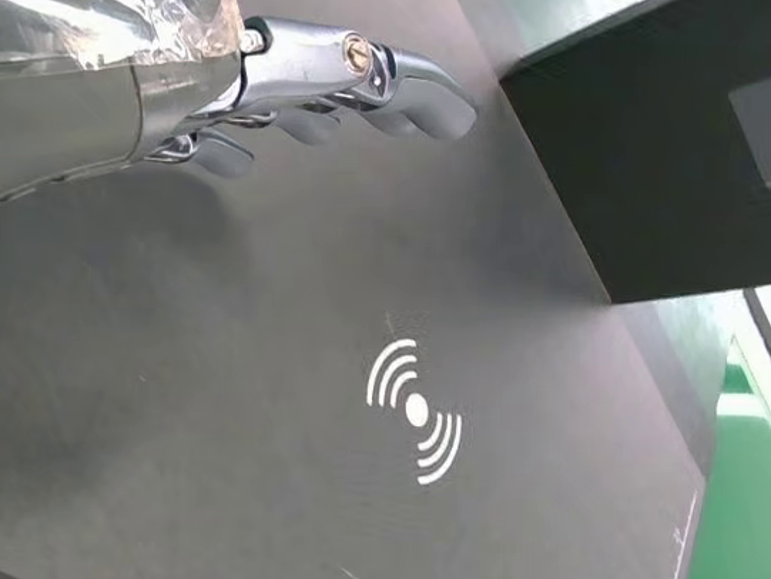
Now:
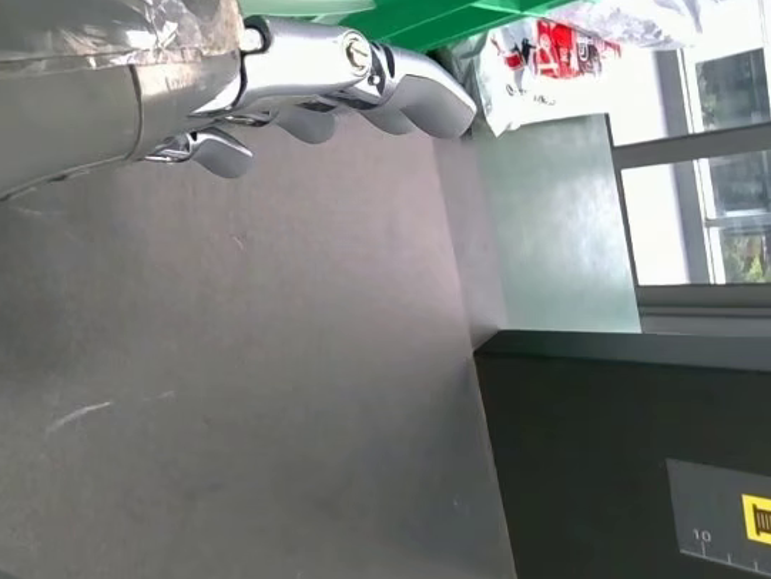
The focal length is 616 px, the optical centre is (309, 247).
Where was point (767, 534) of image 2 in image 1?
out of view
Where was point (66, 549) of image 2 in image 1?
[127, 275]
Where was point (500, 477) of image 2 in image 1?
[561, 199]
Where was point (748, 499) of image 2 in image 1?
out of view
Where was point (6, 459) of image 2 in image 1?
[32, 191]
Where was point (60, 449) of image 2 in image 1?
[87, 179]
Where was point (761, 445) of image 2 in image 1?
out of view
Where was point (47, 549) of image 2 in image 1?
[107, 275]
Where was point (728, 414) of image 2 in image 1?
out of view
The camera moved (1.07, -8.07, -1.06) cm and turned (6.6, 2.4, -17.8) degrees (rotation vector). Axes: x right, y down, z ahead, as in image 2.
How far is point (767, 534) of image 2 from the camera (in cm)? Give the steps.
Match in image 1: out of view, so can't triangulate
Depth ~ 26.7 cm
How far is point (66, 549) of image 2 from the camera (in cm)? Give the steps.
Match in image 1: (127, 275)
Lens distortion: small
With the camera's turn undone = (127, 275) rotated by (-6.6, -2.4, 17.8) degrees = (87, 284)
Parallax in y = 284 - 549 = -265 px
Pixels from centre = 284 - 247 = 37 px
Depth = (focal length * move down - pixels from centre * move ahead) / parallax = (616 * (-8.07) - 37 * (-1.06)) / (-265) = (-4971.12 - (-39.22)) / (-265) = -4931.9 / (-265) = 18.6 cm
